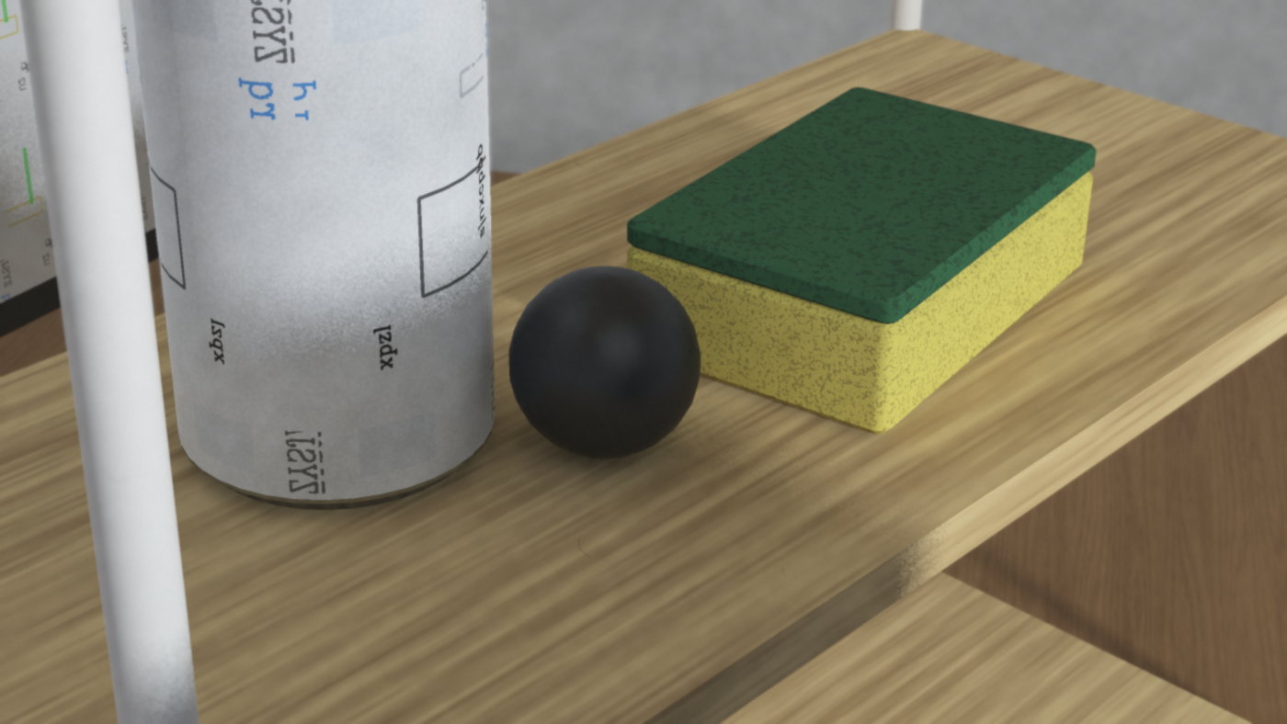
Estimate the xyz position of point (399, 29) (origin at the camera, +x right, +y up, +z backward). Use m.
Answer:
(-0.043, 0.059, -0.363)

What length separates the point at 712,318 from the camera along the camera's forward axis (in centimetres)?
44.9

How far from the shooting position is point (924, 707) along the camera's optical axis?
675 millimetres

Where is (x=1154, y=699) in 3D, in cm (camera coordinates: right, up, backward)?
(17.0, -11.2, -68.0)

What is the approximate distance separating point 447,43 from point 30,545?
12.7 cm

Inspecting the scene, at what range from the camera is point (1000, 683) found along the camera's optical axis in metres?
0.687

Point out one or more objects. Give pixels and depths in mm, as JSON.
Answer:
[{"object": "sponge", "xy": [867, 251], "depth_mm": 441}]

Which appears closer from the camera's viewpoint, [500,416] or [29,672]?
[29,672]

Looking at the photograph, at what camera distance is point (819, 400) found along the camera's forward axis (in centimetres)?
44.1

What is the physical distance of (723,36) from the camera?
263.3cm

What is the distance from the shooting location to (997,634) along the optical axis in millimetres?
711

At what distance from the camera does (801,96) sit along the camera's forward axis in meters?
0.613

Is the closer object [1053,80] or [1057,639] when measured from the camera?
[1053,80]

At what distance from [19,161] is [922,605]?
0.341m

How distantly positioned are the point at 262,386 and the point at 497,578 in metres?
0.058

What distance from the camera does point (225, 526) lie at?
1.322ft

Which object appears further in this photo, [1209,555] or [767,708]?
[1209,555]

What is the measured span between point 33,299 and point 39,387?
18.8cm
